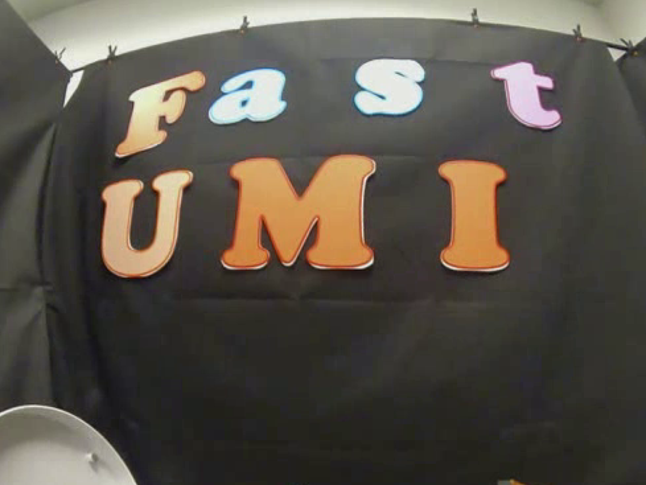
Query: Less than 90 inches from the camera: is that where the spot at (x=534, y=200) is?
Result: yes
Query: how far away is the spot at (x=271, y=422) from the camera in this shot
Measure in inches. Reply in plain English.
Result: The camera is 39.2 inches from the spot at (x=271, y=422).
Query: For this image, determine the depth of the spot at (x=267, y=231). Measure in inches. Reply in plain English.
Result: 45.8 inches or so.
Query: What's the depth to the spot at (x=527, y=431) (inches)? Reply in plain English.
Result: Close to 34.3 inches.
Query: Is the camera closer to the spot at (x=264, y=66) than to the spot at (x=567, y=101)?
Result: no
